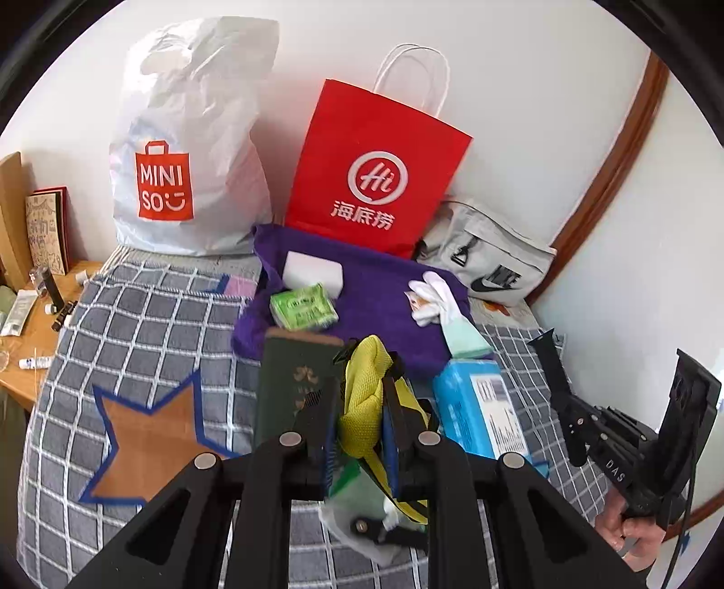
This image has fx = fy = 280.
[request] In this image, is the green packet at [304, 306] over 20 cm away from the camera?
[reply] Yes
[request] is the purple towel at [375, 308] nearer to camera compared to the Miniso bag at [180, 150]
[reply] No
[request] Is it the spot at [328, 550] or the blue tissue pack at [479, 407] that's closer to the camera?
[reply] The spot at [328, 550]
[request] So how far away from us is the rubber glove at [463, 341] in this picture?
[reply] 37.2 cm
